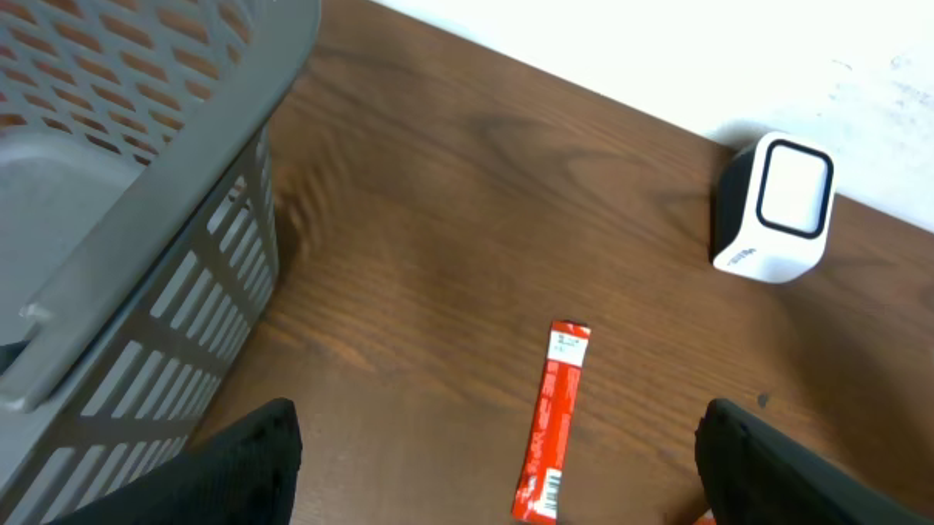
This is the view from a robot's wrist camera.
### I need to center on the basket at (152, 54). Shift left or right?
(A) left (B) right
A

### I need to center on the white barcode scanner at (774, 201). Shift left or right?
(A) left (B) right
B

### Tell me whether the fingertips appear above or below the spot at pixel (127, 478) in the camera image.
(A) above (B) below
A

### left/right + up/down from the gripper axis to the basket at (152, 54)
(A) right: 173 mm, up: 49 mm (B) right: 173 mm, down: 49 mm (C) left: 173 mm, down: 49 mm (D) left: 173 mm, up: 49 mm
D

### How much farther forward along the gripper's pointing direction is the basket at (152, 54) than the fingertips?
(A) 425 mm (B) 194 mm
B

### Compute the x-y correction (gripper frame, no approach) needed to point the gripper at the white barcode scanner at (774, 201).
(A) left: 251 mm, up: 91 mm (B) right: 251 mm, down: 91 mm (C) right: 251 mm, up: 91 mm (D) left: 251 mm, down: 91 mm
B

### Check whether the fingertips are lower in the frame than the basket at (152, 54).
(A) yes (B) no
A

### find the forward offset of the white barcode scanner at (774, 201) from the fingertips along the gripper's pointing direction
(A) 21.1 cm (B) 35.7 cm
B

